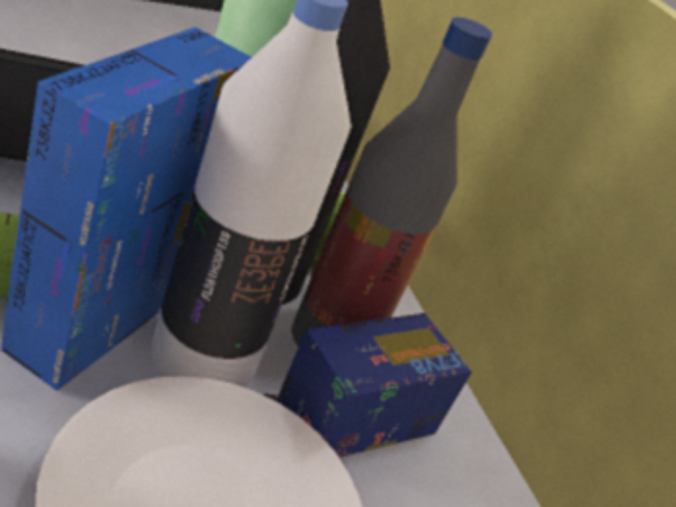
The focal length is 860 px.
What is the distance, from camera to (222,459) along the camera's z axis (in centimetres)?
60.8

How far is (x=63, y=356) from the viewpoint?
58.8 centimetres

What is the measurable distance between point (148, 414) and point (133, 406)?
1.3 cm

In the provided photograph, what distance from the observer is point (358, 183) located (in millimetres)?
645

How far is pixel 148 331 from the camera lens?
0.69 m

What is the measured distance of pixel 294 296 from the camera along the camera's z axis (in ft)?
2.54

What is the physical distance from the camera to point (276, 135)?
523mm

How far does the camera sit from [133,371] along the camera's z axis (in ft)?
2.13

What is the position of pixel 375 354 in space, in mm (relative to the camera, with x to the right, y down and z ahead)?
(28, 75, 642)

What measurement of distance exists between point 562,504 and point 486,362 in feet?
0.64

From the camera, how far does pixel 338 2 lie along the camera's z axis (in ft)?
1.69

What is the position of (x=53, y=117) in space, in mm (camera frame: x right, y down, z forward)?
(-170, -81, 499)

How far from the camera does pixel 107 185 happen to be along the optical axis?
0.52 metres

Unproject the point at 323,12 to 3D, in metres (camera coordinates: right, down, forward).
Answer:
(-0.009, -0.144, 0.506)
